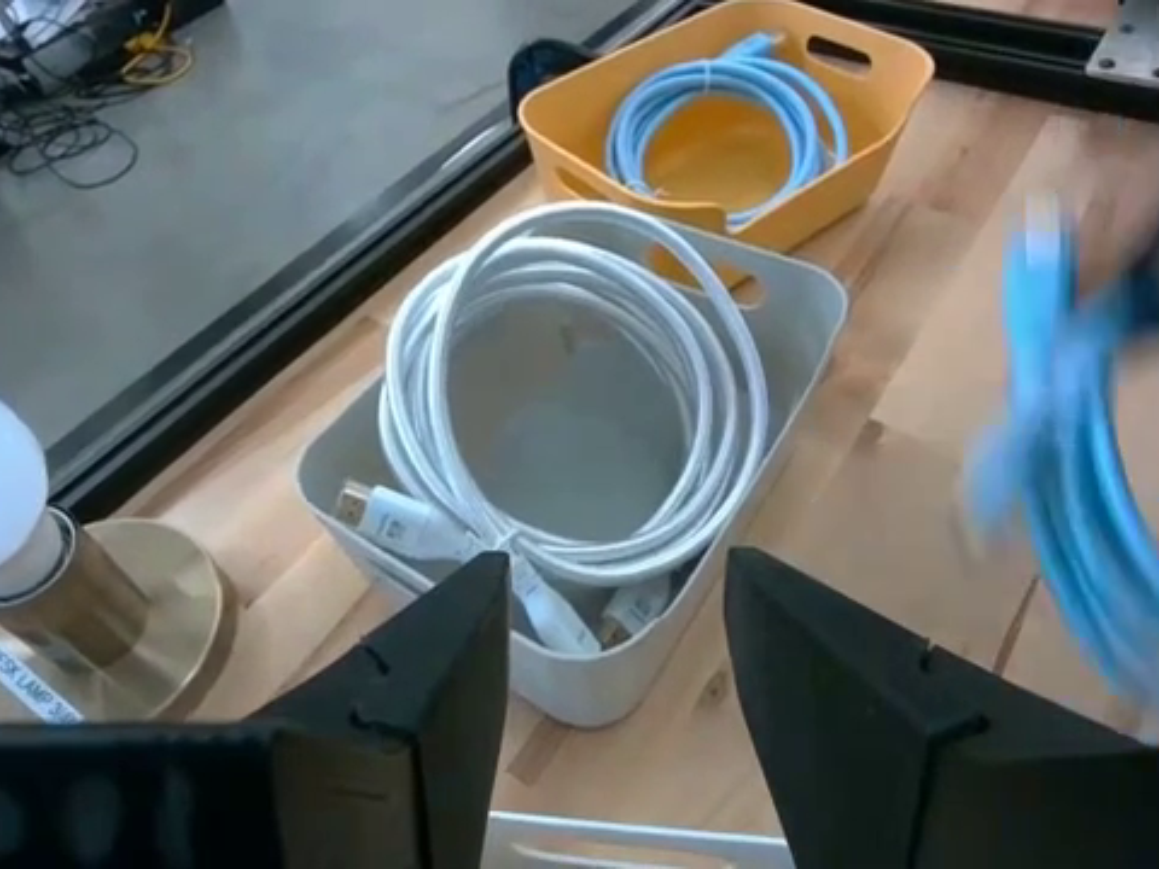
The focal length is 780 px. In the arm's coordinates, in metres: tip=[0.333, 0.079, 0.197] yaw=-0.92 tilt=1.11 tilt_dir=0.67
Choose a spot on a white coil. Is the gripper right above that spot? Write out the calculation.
White coil: pixel (575, 399)
Going straight down, the gripper lands at: (607, 845)
Gap right in the image ≈ -0.003 m
Gap up in the image ≈ 0.224 m
Image right, in the arm's axes = (cos(yaw), sin(yaw)) = (cos(-0.92), sin(-0.92)) = (0.606, -0.796)
Image up, in the arm's axes = (-sin(yaw), cos(yaw)) = (0.796, 0.606)
Move = gap right * image right + gap up * image up = -0.003 * (0.606, -0.796) + 0.224 * (0.796, 0.606) = (0.176, 0.138) m
Target = tip + move = (0.333, 0.079) + (0.176, 0.138) = (0.509, 0.217) m
Distance to move = sqrt(0.176^2 + 0.138^2) = 0.224 m
Lined up (within 0.02 m)? 0.224 >= 0.02, so no
